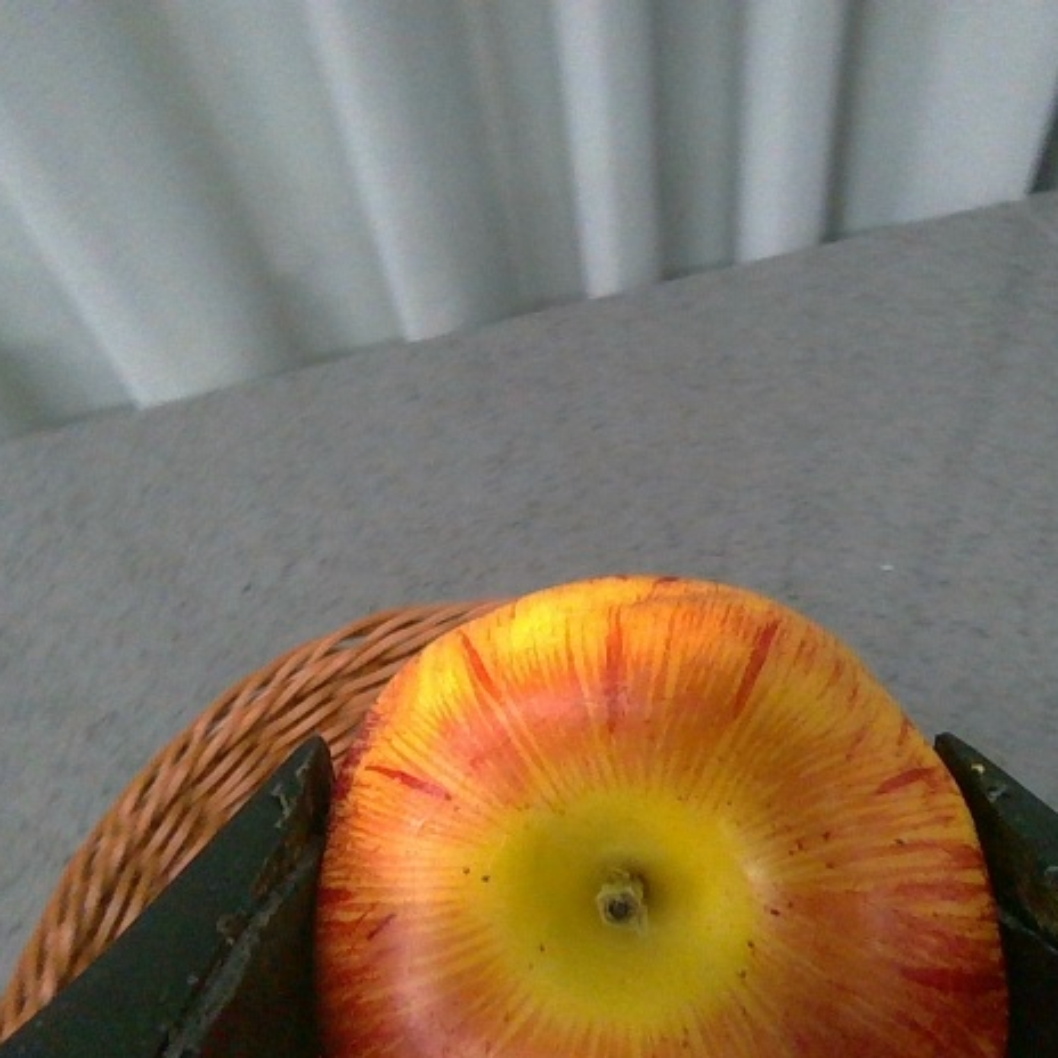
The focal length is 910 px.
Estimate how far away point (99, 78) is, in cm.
35.8
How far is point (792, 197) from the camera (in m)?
0.450
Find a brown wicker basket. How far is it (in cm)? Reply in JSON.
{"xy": [318, 689], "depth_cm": 26.9}
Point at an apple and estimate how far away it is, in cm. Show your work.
Location: (653, 849)
Endpoints: (329, 835), (974, 835)
Apparent span = 974 - 329 = 645 px
Real span ≈ 5.7 cm
Distance from the camera = focal length · real span / apparent span = 910 · 5.7 / 645 = 8.0 cm
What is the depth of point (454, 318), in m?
0.469
